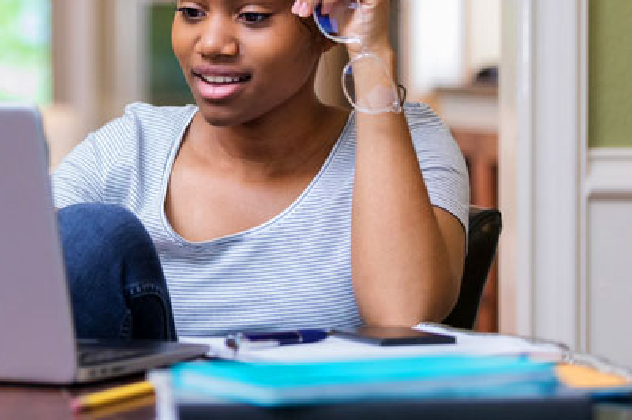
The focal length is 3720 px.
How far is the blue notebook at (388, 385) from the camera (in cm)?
306.7
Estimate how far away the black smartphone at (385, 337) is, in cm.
327.2
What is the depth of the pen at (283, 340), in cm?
330.9
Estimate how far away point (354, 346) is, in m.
3.242
